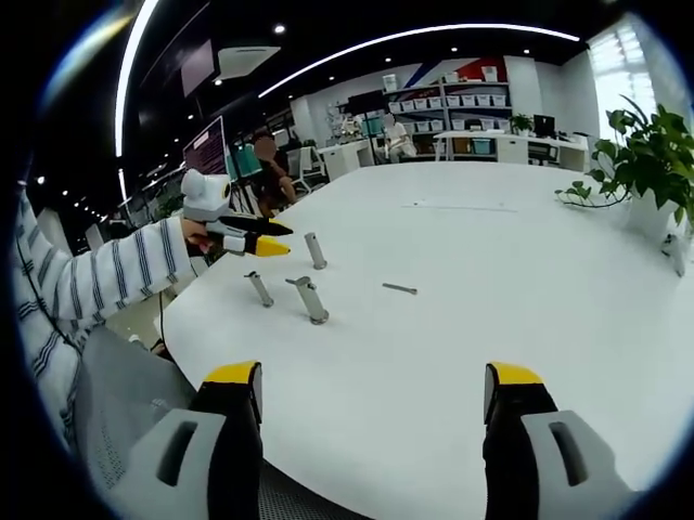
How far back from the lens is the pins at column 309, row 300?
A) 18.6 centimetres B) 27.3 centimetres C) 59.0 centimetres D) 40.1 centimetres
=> B
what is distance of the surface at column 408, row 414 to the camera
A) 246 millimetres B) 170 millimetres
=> B
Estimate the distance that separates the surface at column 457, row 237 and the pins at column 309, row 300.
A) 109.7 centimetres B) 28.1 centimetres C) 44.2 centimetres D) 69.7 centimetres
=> B
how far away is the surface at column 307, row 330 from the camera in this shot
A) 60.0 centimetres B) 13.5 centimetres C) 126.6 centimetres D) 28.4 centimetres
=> D
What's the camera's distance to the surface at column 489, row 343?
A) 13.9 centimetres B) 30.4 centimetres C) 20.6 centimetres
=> C
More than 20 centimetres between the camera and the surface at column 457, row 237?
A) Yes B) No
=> A
